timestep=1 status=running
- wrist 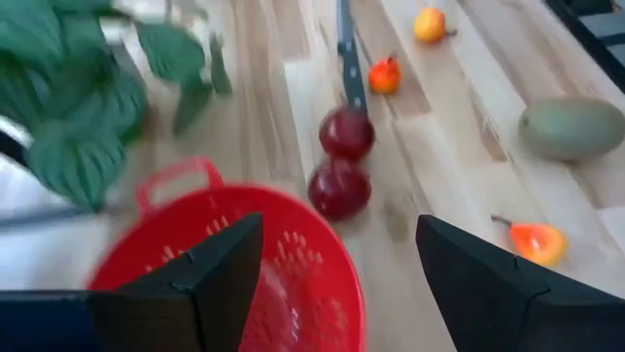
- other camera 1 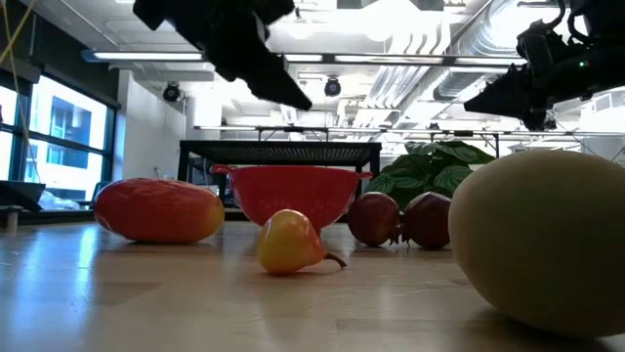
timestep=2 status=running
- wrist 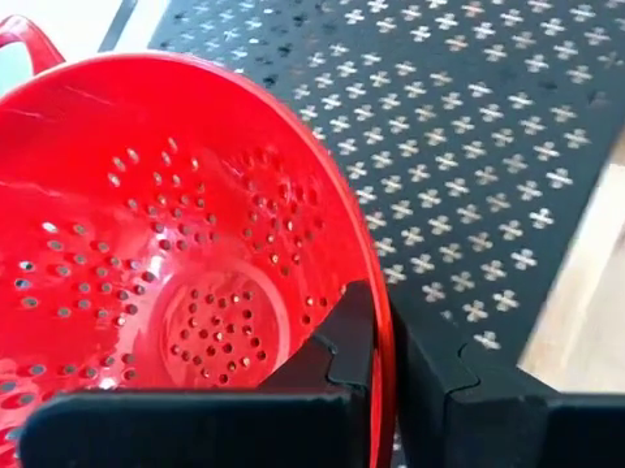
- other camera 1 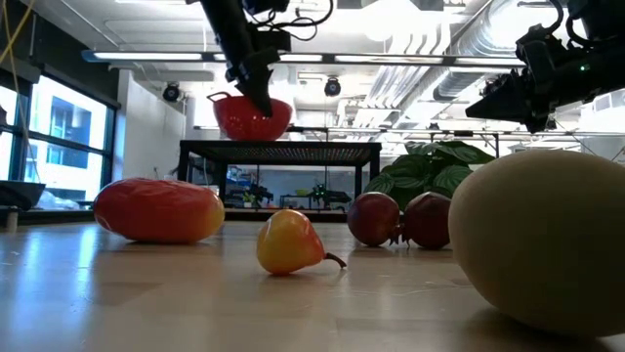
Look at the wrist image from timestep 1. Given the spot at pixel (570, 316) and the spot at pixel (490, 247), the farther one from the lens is the spot at pixel (490, 247).
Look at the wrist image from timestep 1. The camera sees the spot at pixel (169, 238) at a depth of 205 millimeters.
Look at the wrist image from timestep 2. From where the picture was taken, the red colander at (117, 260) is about 164 millimeters away.
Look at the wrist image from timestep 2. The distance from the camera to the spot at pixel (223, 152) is 137 millimeters.
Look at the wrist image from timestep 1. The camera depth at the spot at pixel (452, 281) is 85 millimeters.
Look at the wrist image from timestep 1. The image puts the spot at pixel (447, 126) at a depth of 297 millimeters.
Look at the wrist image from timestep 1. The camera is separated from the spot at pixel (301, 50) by 359 millimeters.
